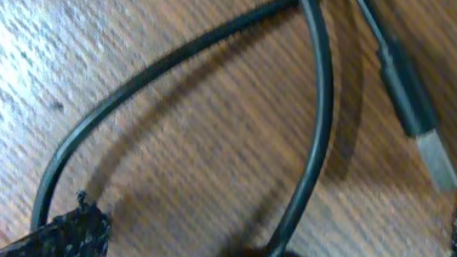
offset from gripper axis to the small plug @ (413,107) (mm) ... 29 right; 30 up
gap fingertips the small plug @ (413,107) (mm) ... 42
